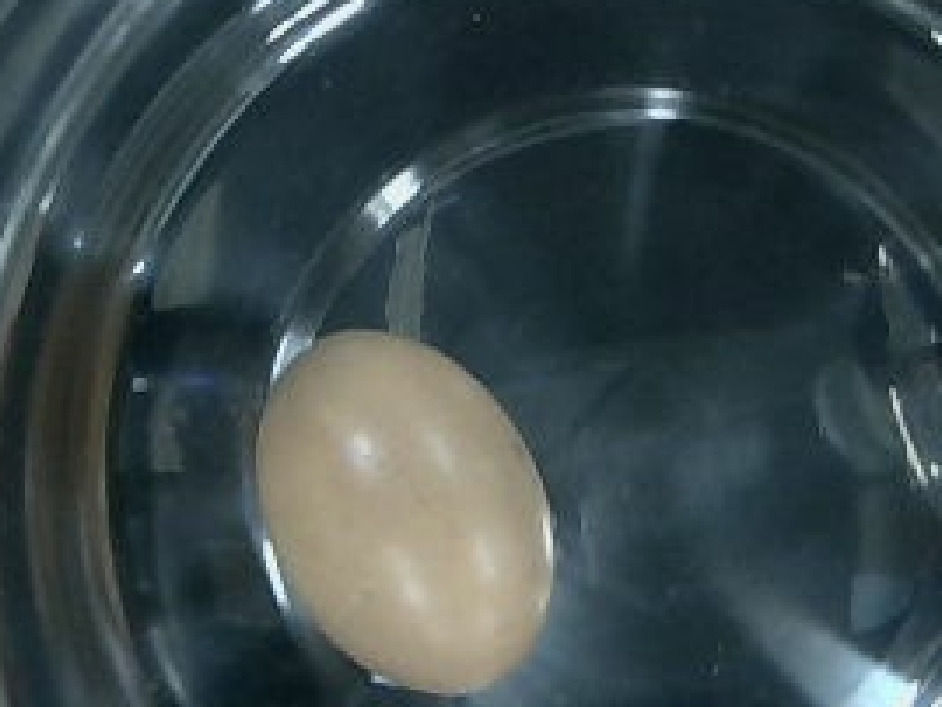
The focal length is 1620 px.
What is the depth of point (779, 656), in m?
0.288
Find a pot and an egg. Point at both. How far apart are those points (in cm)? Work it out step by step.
Pot: pixel (821, 12), depth ≈ 26.7 cm
Egg: pixel (400, 491), depth ≈ 25.9 cm
Difference across the image ≈ 10.4 cm
Depth difference = 26.7 - 25.9 = 0.8 cm
Straight-line distance = sqrt(difference across the image^2 + depth difference^2) = sqrt(10.4^2 + 0.8^2) = 10.4 cm
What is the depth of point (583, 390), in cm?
28.8
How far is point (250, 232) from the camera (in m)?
0.266
